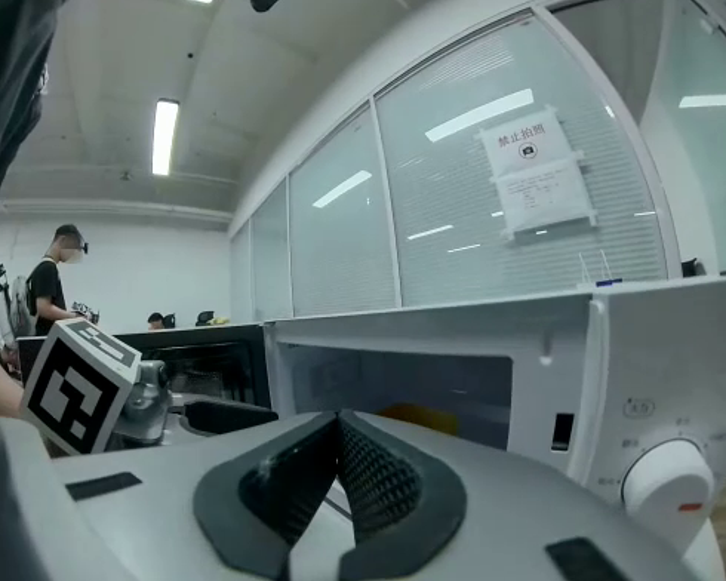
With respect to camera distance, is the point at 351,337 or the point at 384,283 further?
the point at 384,283

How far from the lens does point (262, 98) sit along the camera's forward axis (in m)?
2.026

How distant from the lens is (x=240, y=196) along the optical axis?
9.681 ft

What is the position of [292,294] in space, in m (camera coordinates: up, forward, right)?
(-0.029, 1.801, -0.584)

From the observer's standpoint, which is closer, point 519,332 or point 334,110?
point 519,332

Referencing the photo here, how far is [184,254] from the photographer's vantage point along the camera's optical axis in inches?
112.77

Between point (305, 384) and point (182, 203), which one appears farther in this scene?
point (182, 203)

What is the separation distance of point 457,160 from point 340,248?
813 mm

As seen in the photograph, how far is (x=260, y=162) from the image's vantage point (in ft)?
8.081

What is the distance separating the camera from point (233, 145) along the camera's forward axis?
2.630 meters

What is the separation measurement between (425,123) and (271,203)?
173.4cm

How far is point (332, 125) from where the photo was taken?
4.688 ft

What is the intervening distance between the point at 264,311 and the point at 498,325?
2427mm

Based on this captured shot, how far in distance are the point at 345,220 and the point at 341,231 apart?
80 mm

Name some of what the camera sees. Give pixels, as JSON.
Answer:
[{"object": "white round control knob", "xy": [664, 492]}]

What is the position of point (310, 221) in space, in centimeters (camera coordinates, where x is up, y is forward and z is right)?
(52.8, 163.6, -39.3)

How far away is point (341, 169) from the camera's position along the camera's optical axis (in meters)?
1.398

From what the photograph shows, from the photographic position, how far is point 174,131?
4.701ft
